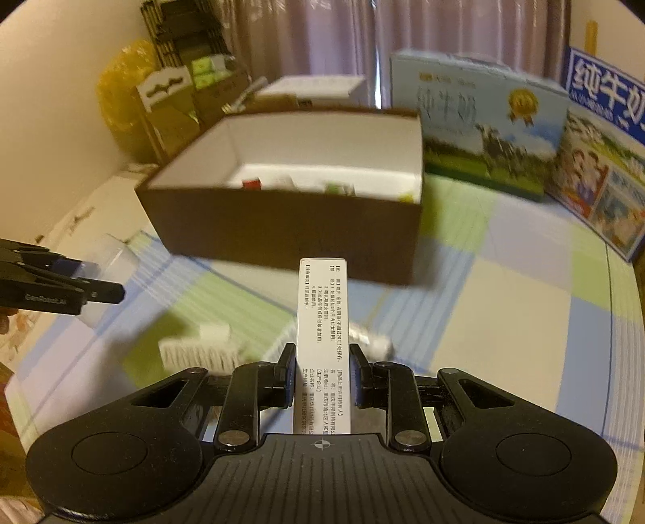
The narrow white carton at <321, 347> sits 0.127 metres from the camera.
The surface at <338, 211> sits 0.271 metres from the camera.
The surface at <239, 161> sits 0.539 metres from the camera.
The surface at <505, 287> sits 0.314 metres from the camera.
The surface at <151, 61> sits 1.014 metres from the camera.
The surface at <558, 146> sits 0.317 metres from the camera.
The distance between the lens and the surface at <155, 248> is 0.423 metres.
